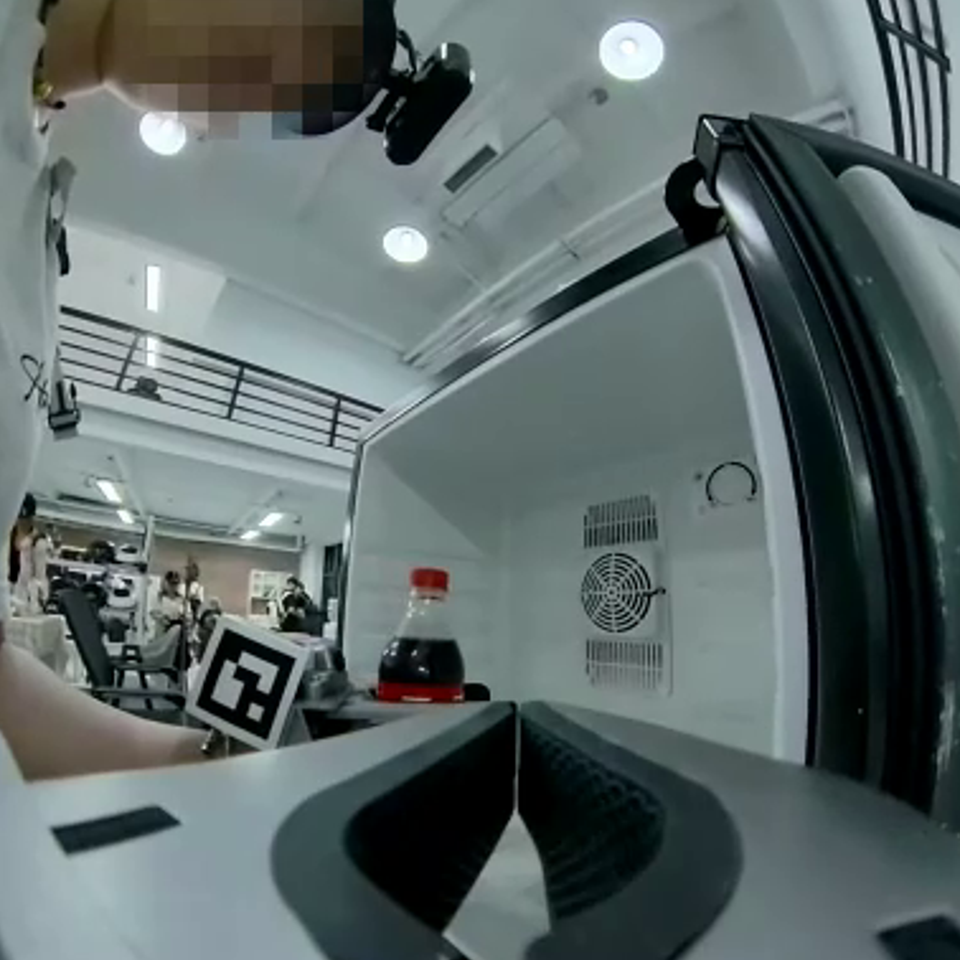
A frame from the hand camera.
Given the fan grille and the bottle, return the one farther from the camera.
The fan grille, I'd say.
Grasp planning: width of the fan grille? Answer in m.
My estimate is 0.074 m.
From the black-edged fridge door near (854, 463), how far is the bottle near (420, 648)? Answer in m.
That's roughly 0.252 m.
